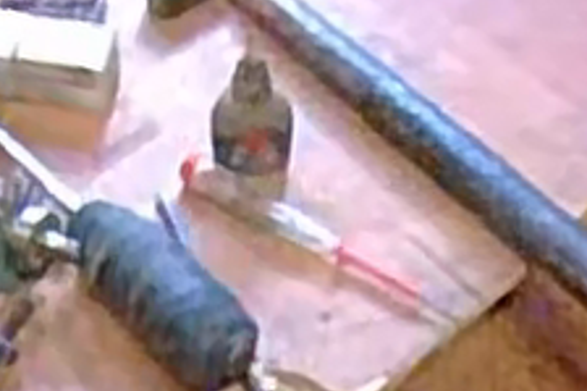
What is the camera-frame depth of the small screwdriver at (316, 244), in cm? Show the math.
Edge pixels: (178, 171), (454, 318)
True span parallel to the image plane ≈ 13.1 cm
Span in pixels = sqrt((454 - 178)^2 + (318 - 171)^2) = 313 px
Focal length ≈ 1700 px
Distance = focal length * true span / span in pixels = 1700 * 13.1 / 313 = 71.2 cm
